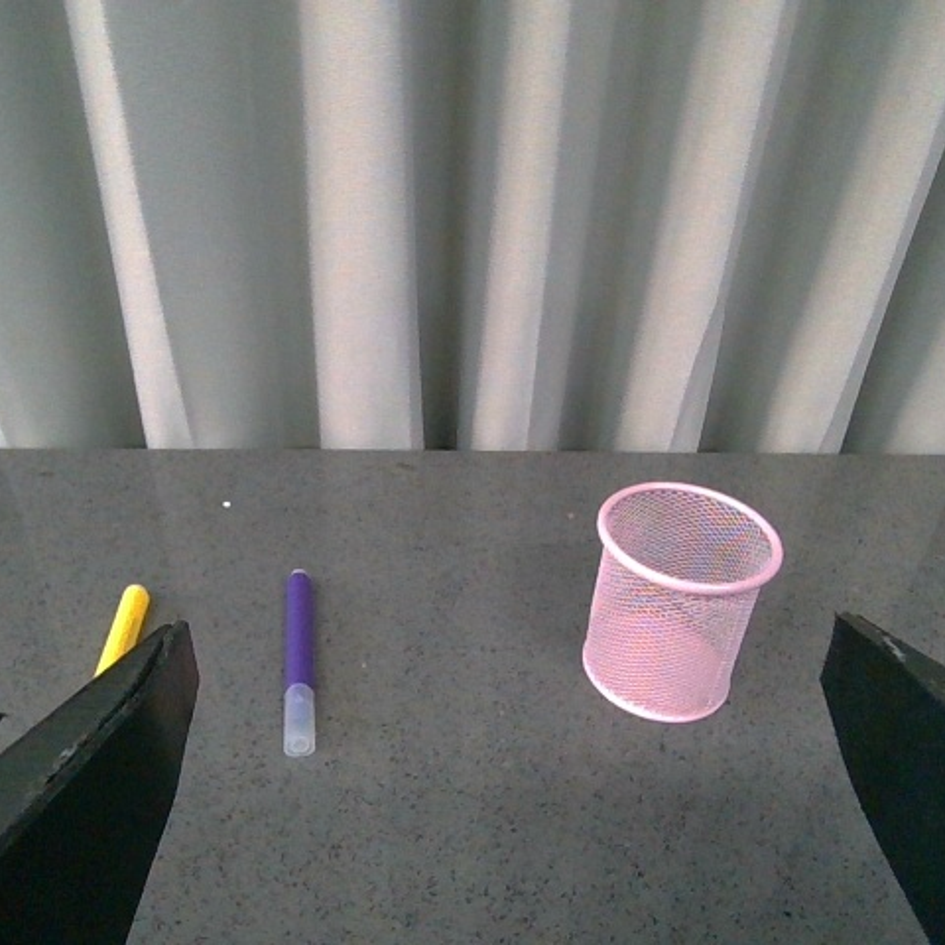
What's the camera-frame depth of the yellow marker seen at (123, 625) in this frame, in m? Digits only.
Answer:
0.451
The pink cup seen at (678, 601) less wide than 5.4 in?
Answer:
Yes
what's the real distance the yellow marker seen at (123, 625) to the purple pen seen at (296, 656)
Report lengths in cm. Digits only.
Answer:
10.5
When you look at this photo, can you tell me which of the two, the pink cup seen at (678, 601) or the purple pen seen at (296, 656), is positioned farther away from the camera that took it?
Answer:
purple pen
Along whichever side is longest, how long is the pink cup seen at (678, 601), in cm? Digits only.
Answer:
12.5
